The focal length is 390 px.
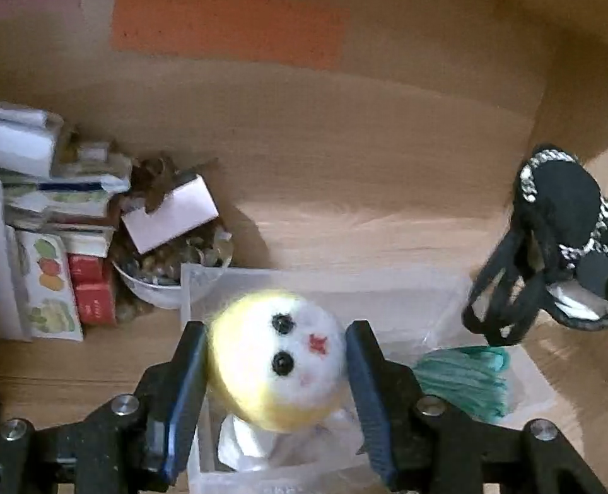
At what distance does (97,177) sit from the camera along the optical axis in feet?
0.71

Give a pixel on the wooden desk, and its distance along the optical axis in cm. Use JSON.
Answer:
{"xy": [405, 217], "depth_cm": 45.9}

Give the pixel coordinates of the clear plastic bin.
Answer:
(318, 281)

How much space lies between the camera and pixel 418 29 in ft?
1.03

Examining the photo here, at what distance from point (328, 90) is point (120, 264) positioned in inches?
9.27

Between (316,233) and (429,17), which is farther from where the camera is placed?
(316,233)

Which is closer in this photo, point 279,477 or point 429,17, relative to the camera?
point 279,477

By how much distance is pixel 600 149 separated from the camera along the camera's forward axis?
0.35 m

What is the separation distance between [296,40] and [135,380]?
0.996 feet

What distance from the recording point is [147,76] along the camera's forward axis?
277mm

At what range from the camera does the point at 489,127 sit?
0.41 metres

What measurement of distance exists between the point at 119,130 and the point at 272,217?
6.92 inches

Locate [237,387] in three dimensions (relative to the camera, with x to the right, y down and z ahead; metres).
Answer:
(-0.019, 0.040, 0.105)

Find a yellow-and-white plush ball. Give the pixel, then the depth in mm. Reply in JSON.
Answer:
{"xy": [276, 359], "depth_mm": 107}

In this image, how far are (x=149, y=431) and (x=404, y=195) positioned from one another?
412mm

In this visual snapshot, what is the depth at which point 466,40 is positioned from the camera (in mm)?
335

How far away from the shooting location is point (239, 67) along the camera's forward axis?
0.977 feet

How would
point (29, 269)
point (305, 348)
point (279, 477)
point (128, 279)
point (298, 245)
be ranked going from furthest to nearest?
point (298, 245) → point (128, 279) → point (29, 269) → point (279, 477) → point (305, 348)

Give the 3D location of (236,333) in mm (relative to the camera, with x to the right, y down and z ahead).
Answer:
(-20, 25, 110)

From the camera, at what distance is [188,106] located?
0.30 m
